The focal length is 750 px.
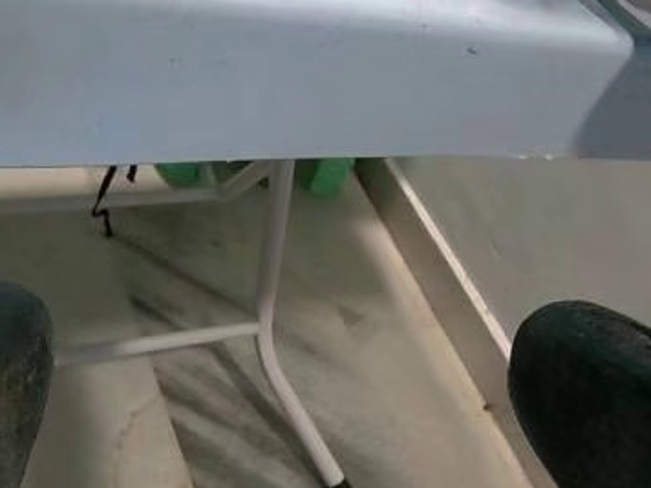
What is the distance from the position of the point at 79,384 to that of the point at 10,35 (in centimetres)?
81.2

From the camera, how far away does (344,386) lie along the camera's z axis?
103.4cm

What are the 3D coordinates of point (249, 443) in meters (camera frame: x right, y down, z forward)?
(-0.097, 0.251, 0.920)

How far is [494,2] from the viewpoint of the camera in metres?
0.20

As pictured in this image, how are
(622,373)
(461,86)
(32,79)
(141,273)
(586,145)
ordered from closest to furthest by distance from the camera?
(622,373), (32,79), (461,86), (586,145), (141,273)

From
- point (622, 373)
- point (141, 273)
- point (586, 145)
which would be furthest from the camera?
point (141, 273)

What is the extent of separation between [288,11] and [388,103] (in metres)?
0.04

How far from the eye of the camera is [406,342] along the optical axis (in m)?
1.14

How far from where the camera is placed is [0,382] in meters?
0.07

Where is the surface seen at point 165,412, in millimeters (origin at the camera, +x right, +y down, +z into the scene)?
(-201, 210, 898)

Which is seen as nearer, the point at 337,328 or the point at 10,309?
the point at 10,309

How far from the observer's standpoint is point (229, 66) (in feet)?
0.51

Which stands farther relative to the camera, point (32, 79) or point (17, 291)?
point (32, 79)

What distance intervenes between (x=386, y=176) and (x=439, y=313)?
248mm

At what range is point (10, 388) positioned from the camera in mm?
78

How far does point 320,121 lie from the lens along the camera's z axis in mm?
181

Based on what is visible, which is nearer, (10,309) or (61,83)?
(10,309)

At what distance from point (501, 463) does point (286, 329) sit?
354mm

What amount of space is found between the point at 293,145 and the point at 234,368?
82.6cm

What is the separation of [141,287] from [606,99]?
837mm

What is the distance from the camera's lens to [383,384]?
1065 millimetres

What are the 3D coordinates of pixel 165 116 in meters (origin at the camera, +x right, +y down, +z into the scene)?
(-0.035, -0.028, 0.157)

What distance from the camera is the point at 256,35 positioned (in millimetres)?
155
